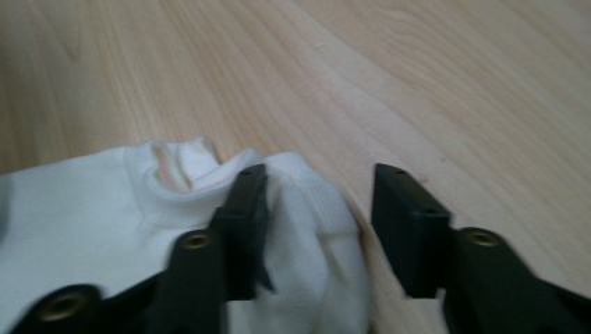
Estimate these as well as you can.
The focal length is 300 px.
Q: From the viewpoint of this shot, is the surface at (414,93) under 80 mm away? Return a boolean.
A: False
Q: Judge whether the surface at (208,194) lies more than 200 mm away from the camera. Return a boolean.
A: False
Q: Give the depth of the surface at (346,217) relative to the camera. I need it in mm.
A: 92 mm
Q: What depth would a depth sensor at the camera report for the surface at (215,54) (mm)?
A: 149 mm
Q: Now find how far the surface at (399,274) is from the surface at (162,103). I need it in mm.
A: 121 mm
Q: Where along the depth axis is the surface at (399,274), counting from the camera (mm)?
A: 79 mm
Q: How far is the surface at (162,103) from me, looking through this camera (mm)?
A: 138 mm
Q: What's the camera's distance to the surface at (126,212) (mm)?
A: 97 mm
